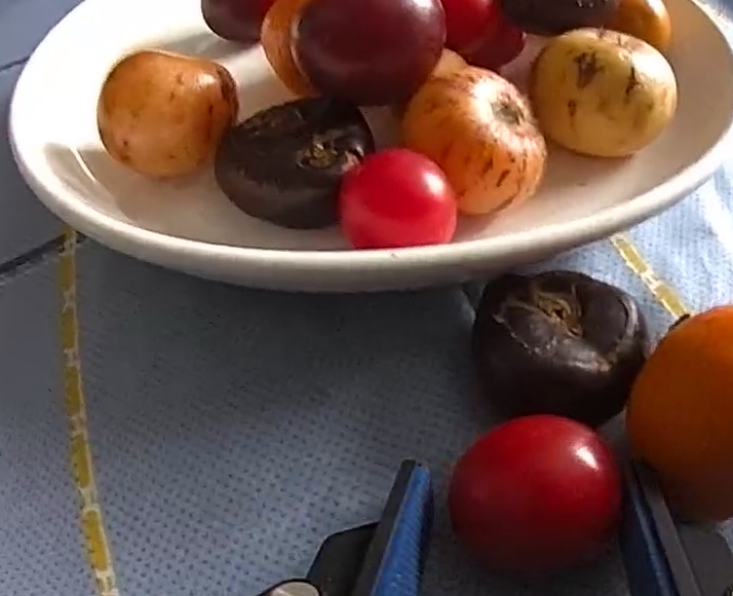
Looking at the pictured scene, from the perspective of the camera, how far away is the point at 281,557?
0.404 feet

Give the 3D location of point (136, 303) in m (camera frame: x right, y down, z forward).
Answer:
(-0.065, 0.001, 0.169)

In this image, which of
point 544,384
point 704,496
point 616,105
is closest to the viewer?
point 704,496

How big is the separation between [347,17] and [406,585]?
0.126m

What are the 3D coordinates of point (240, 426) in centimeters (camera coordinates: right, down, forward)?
(-3.0, 2.9, 14.3)

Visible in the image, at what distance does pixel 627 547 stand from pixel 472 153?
0.310 ft

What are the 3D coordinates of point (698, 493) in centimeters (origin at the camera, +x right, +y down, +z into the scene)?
(6.0, 3.7, 10.2)

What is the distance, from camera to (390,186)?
138 millimetres

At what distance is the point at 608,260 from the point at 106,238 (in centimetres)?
13.2

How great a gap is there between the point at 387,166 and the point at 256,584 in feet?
0.306

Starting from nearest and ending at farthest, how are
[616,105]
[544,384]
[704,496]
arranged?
[704,496] → [544,384] → [616,105]

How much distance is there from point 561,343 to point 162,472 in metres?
0.094

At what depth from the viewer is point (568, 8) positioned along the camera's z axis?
0.174m

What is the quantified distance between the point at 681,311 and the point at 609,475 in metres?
0.072

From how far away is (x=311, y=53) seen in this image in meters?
0.150

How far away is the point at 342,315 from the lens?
0.528 ft

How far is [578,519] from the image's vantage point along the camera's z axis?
0.099 m

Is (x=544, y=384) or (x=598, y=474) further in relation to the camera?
(x=544, y=384)

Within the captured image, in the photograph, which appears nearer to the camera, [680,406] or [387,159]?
[680,406]

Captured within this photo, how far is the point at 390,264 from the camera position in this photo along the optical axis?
12.1 cm

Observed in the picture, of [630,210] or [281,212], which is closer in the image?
[630,210]

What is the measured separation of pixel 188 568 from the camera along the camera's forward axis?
12.3 centimetres

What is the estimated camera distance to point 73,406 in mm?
150
